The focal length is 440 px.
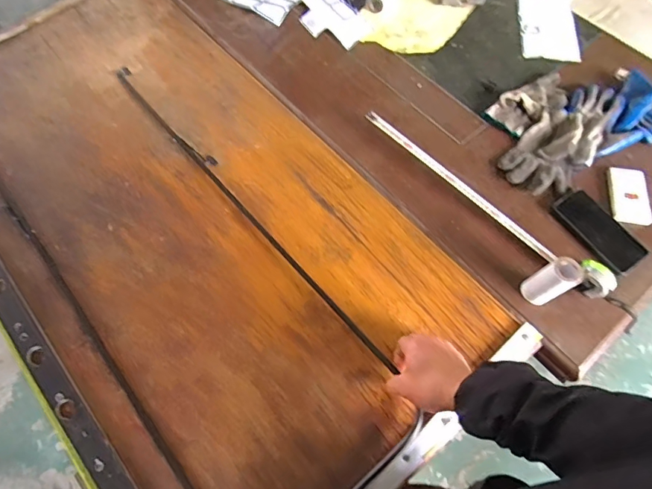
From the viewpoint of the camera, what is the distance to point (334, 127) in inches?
33.91

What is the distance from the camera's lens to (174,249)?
0.75 meters

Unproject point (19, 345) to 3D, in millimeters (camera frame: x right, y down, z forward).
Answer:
(-483, 159, 651)

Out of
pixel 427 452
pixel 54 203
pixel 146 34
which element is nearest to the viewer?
pixel 427 452

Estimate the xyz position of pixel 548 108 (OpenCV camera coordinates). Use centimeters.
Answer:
(43.6, -26.8, 89.9)

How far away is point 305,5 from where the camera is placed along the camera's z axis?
102.3 cm

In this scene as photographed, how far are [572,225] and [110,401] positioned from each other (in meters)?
0.81

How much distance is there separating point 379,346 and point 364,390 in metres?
0.07

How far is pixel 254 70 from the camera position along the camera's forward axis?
0.92 m

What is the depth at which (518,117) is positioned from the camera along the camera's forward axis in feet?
2.92

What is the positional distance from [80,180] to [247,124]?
1.097ft

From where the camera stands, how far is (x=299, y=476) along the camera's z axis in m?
0.61

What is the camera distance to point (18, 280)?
698 millimetres

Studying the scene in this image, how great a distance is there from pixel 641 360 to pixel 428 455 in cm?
121.1

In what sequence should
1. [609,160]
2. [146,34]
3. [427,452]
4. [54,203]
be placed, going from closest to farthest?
[427,452] < [54,203] < [609,160] < [146,34]

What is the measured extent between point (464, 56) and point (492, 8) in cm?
18.7

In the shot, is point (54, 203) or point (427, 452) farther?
point (54, 203)

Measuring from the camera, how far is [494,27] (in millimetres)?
1015

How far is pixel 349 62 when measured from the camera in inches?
37.41

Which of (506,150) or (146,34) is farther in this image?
(146,34)

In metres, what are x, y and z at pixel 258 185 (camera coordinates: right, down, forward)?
(-0.127, -0.111, 0.809)

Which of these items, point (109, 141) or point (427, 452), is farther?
point (109, 141)

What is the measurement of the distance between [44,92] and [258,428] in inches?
31.49
